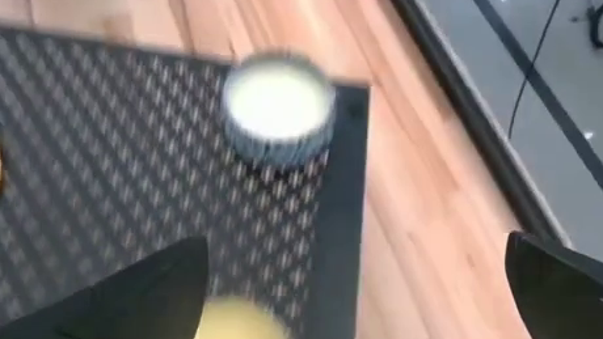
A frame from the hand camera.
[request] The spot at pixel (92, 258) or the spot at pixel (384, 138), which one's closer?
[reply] The spot at pixel (92, 258)
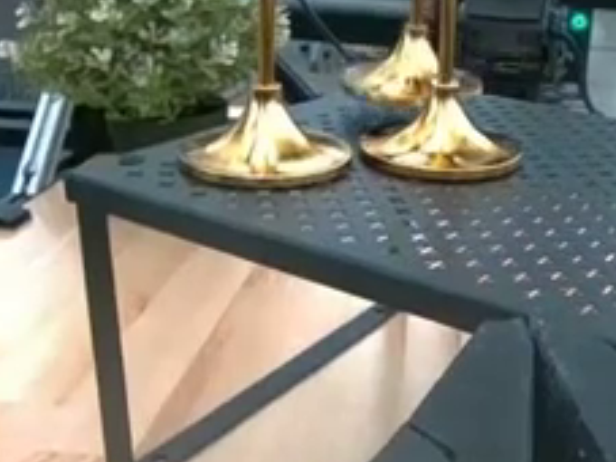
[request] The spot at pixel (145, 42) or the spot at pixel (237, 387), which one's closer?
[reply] The spot at pixel (237, 387)
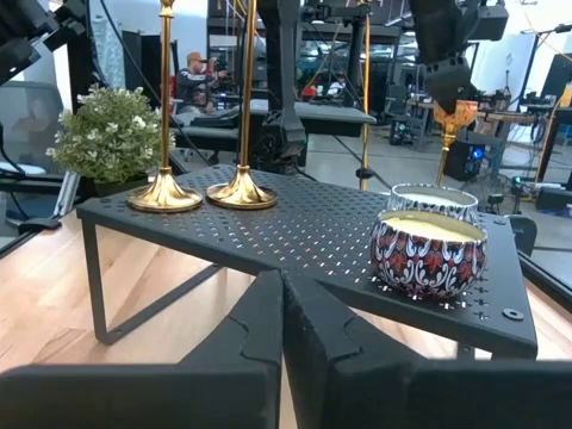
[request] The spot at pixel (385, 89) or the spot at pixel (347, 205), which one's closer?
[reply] The spot at pixel (347, 205)
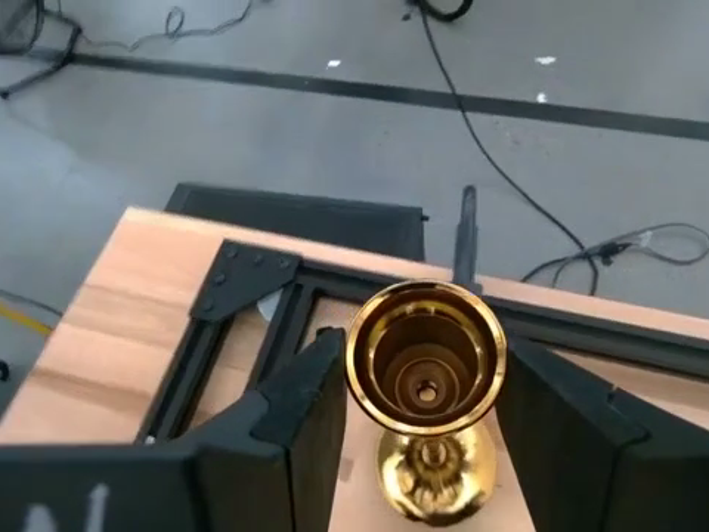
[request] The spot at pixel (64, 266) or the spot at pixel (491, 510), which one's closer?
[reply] The spot at pixel (491, 510)
